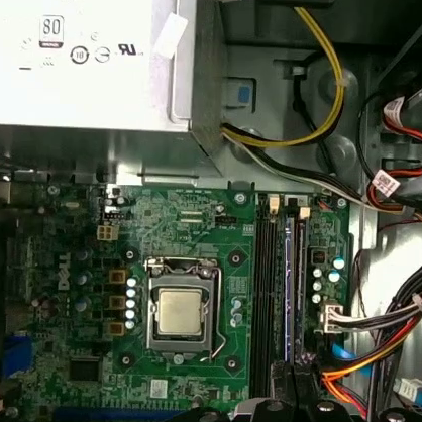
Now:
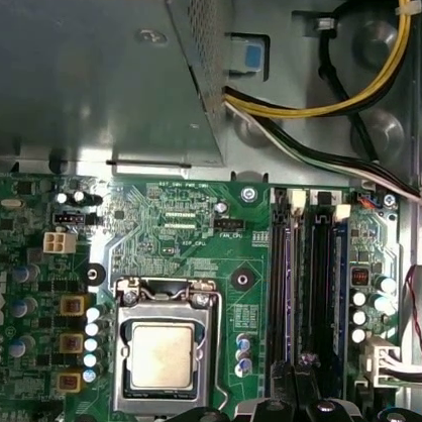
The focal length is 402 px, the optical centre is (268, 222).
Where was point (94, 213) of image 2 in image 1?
[129, 211]
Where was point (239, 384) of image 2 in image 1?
[233, 332]
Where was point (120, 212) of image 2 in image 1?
[148, 211]
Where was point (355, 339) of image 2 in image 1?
[314, 301]
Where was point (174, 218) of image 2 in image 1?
[187, 215]
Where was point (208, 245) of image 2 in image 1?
[211, 234]
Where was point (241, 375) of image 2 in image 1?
[235, 325]
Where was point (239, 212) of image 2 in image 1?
[233, 211]
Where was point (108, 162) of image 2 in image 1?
[139, 174]
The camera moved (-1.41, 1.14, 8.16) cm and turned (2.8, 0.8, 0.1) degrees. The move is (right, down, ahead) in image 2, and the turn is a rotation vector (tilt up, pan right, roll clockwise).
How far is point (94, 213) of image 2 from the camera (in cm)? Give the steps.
Match in image 1: (129, 211)
Lens distortion: small
Corrected for the turn = (129, 211) rotated by (-2.8, -0.8, -0.1) degrees = (123, 231)
Parallax in x = 123 - 94 = 29 px
Pixels from centre = 123 - 268 = -145 px
Depth = (focal length · move right - pixels from centre · move ahead) / parallax = (402 · (-1.41) - (-145) · 8.16) / 29 = (-566.82 - (-1183.2)) / 29 = 616.38 / 29 = 21.3 cm
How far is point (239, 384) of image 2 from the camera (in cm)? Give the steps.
Match in image 1: (233, 332)
Lens distortion: small
Corrected for the turn = (233, 332) rotated by (-2.8, -0.8, -0.1) degrees = (227, 354)
Parallax in y = 354 - 384 = -30 px
Pixels from centre = 354 - 222 = 132 px
Depth = (focal length · move down - pixels from centre · move ahead) / parallax = (402 · 1.14 - 132 · 8.16) / (-30) = (458.28 - 1077.12) / (-30) = -618.84 / (-30) = 20.6 cm
